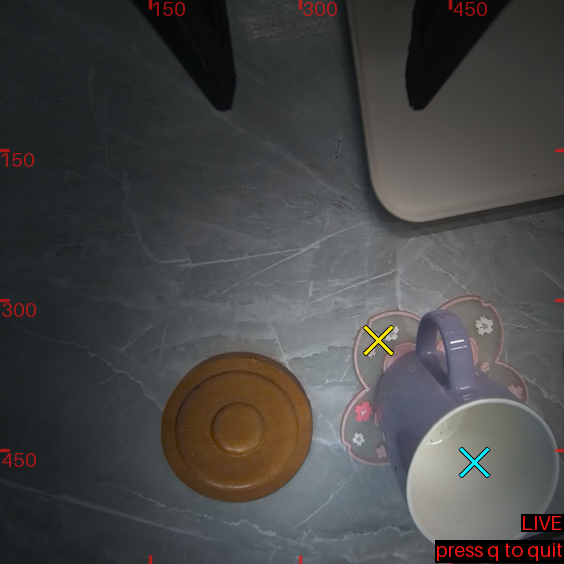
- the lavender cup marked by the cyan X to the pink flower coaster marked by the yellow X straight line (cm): 10.0
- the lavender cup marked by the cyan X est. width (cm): 7.7
